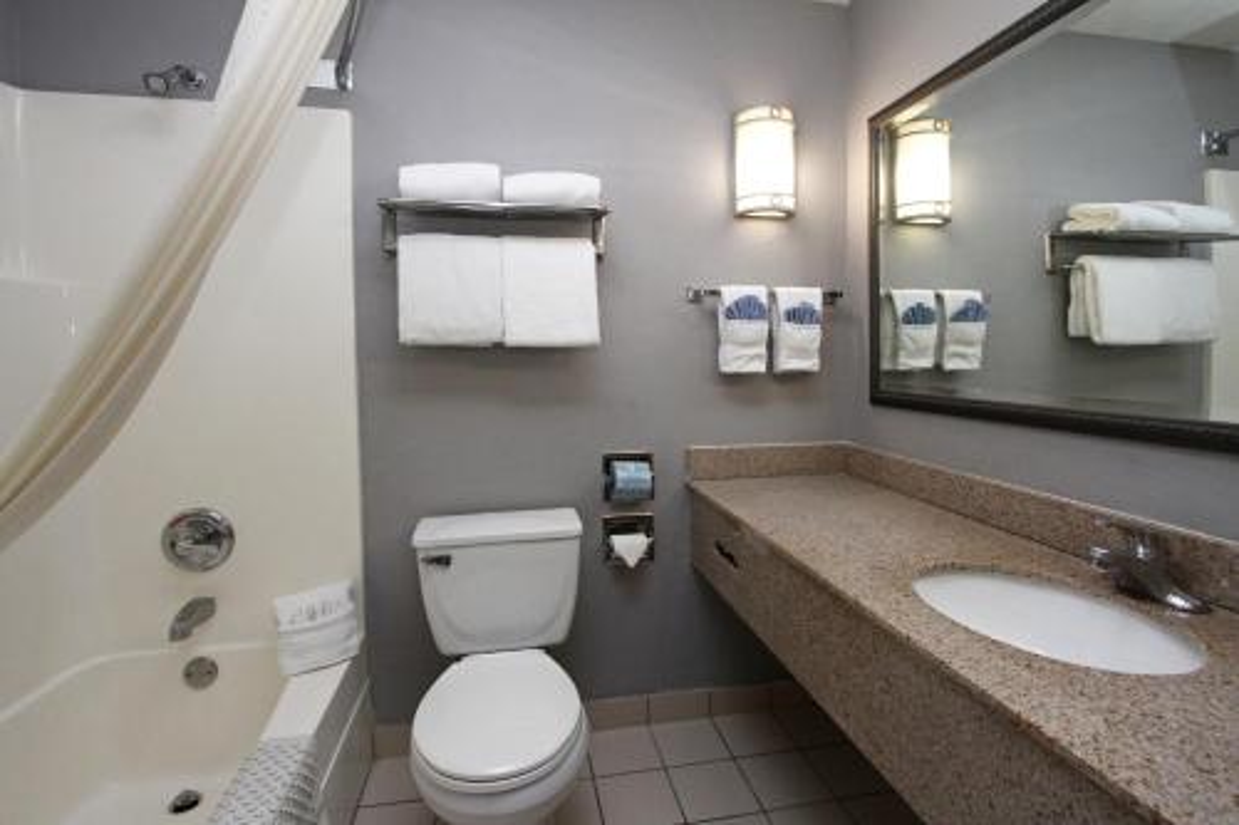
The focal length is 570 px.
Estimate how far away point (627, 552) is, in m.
1.757
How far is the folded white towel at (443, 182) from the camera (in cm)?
153.6
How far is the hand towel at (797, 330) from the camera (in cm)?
180.8
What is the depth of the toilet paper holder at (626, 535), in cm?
182.6
